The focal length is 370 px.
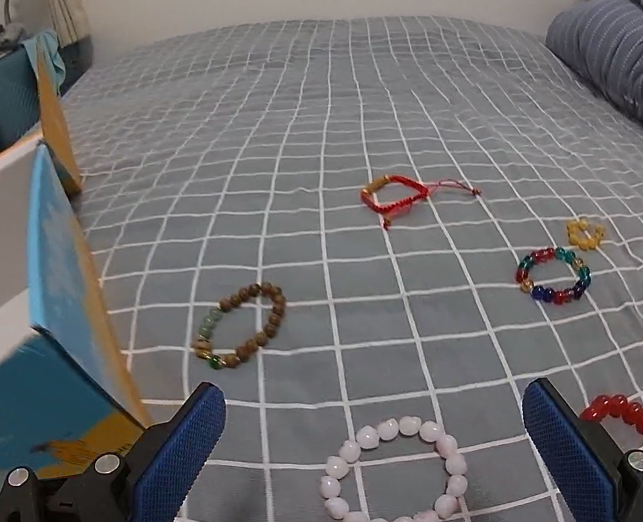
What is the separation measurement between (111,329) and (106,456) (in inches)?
7.95

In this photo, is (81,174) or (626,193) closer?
(626,193)

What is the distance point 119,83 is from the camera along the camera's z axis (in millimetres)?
821

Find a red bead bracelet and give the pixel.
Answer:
(638, 424)

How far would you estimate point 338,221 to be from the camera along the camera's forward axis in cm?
31.4

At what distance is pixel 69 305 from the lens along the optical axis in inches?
6.02

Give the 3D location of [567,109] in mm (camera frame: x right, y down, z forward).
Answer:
(472, -313, 569)

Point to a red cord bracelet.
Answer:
[397, 192]

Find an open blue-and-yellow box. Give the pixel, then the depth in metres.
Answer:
[56, 276], 0.153 metres

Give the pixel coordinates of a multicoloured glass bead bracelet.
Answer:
(554, 276)

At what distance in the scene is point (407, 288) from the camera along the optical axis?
0.819 ft

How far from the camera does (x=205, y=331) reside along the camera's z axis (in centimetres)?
23.2

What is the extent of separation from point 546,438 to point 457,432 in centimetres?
10.6

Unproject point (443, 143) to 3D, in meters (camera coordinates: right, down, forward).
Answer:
(0.149, -0.150, 0.431)

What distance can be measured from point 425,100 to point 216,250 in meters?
0.454

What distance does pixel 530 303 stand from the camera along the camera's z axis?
23.3 cm

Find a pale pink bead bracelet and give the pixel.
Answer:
[395, 478]

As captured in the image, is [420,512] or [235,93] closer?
[420,512]

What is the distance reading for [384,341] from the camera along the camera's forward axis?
224 mm

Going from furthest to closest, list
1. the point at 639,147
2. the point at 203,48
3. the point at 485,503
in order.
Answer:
the point at 203,48 → the point at 639,147 → the point at 485,503

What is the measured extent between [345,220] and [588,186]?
0.299m

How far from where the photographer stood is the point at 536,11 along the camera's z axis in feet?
2.837

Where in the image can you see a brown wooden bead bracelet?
[243, 327]
